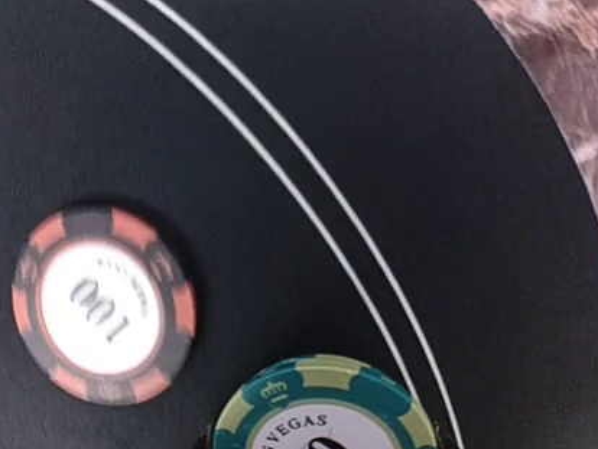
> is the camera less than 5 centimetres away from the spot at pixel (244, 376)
nope
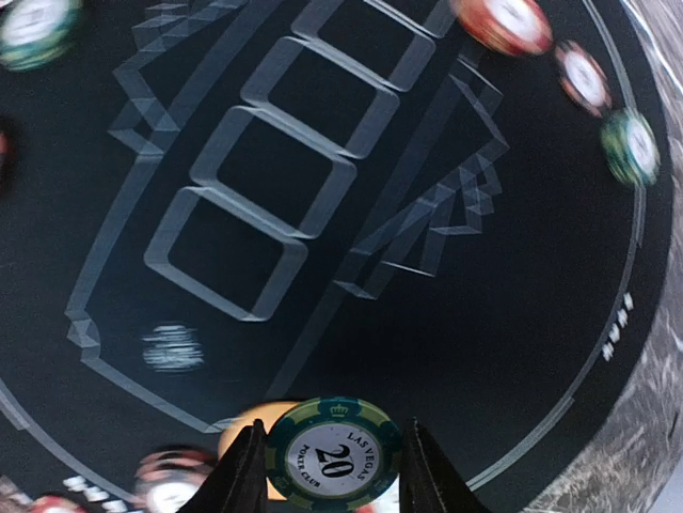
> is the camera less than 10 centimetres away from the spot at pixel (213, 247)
nope
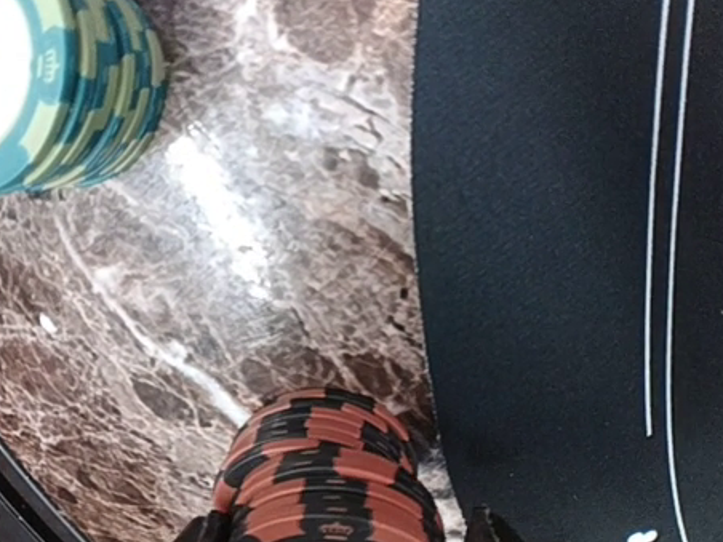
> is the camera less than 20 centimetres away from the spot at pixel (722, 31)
yep
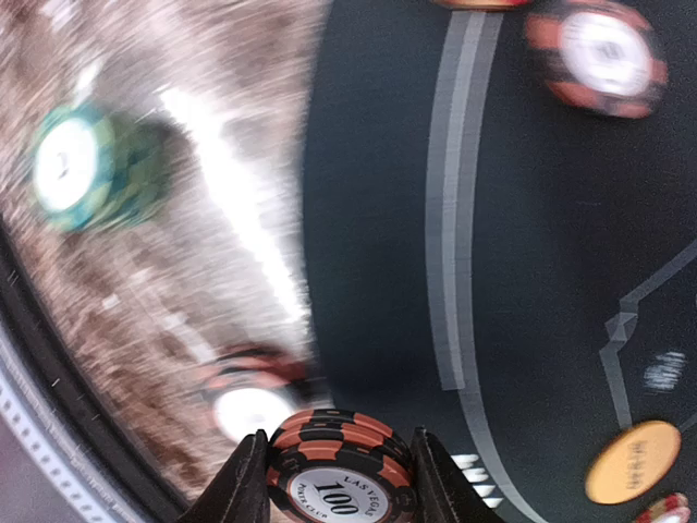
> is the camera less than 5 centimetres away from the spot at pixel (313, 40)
nope
